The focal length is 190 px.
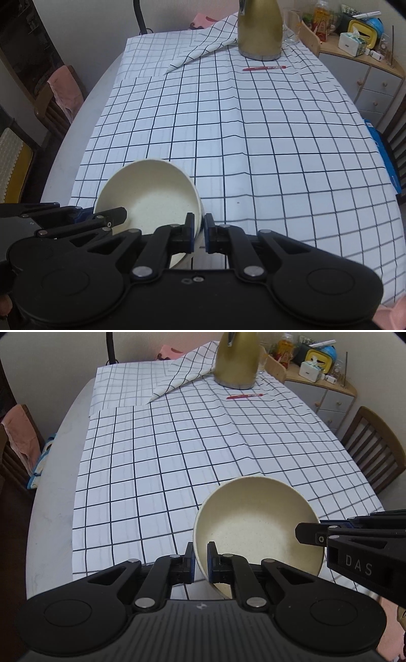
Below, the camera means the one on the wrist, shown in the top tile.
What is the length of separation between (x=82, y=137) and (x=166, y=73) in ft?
0.966

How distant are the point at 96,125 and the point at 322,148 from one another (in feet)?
1.684

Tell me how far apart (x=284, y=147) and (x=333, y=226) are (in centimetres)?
16.3

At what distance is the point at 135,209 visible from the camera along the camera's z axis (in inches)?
7.47

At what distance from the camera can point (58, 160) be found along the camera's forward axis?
38.9 centimetres

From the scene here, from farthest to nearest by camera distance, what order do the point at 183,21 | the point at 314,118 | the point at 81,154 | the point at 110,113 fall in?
the point at 183,21 > the point at 110,113 > the point at 81,154 > the point at 314,118

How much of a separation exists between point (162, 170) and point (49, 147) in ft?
6.821

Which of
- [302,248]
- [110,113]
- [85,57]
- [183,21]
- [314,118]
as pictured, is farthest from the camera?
[85,57]

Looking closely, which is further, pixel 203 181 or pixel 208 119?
pixel 208 119

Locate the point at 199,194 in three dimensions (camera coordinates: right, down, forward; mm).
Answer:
(1, 34, 295)

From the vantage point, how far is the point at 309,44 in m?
0.488

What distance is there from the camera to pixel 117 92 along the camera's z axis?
0.478m

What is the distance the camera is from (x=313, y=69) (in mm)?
420

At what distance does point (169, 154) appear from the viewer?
341 mm

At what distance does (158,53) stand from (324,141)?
1.831 ft

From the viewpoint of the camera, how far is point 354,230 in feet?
0.724

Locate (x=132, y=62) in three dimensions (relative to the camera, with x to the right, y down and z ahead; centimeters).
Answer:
(-22.1, -36.1, 51.5)

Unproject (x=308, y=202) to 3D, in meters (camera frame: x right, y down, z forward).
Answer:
(0.172, 0.047, 0.261)

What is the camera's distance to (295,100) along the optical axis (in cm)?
37.2

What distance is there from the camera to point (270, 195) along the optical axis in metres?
0.278

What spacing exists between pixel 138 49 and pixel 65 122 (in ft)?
1.961

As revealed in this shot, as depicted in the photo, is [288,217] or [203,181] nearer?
[288,217]

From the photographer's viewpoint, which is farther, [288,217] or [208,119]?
[208,119]
